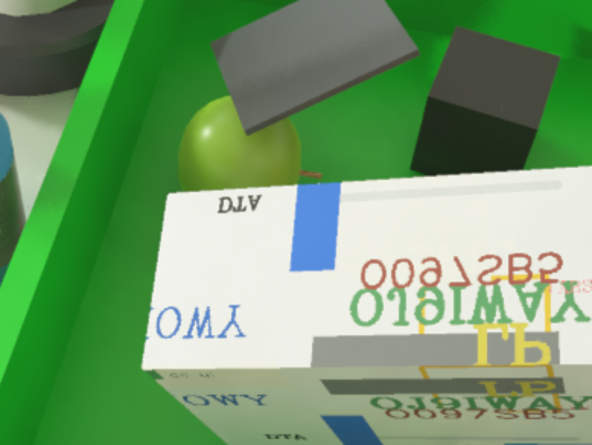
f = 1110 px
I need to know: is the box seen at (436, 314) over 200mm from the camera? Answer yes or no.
Yes.
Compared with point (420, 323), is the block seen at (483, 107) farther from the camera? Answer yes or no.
Yes.
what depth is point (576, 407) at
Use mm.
Roughly 346mm.
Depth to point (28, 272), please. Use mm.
413mm.
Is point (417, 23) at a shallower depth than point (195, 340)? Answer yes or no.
No.
